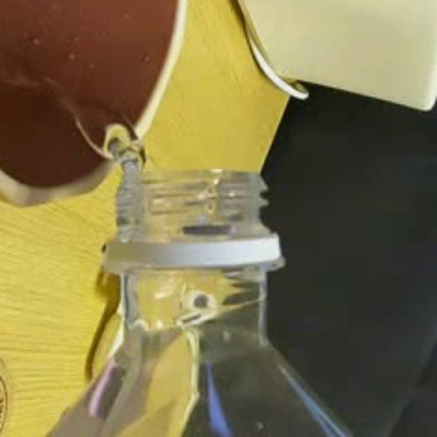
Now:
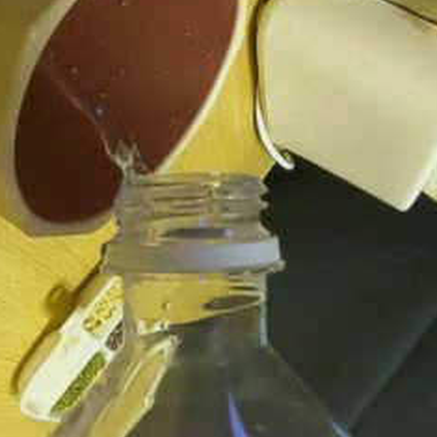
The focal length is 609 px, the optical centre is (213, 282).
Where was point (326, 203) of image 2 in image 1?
[349, 124]
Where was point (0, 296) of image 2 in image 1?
[48, 292]
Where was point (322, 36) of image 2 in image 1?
out of view
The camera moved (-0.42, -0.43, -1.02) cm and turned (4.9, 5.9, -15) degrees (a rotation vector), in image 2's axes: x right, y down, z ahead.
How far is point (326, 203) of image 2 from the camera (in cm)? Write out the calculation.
Same point in image 1: (349, 124)
Lens distortion: too large to triangulate
Estimated depth ≈ 68.5 cm
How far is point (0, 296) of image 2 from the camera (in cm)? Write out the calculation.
Same point in image 1: (48, 292)
Lens distortion: too large to triangulate
Estimated depth ≈ 31.4 cm
